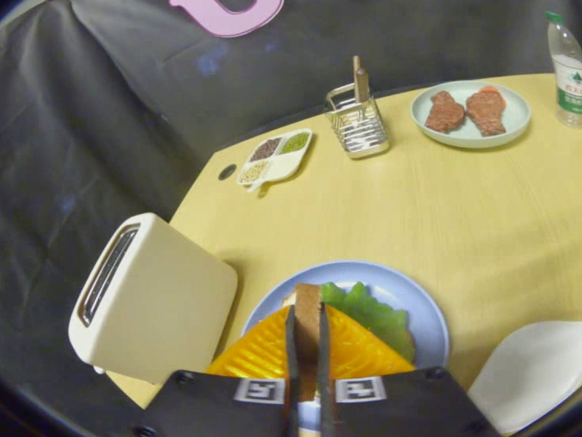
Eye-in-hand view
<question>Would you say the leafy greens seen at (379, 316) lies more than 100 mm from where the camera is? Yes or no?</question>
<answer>Yes</answer>
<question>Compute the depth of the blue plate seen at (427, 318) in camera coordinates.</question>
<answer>Roughly 182 mm</answer>
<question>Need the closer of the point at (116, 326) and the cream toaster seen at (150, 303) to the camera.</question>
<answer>The point at (116, 326)</answer>
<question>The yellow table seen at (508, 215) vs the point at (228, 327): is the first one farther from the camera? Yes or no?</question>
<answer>No</answer>
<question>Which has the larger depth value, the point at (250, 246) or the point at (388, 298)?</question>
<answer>The point at (250, 246)</answer>
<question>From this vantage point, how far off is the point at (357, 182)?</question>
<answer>Roughly 360 mm</answer>
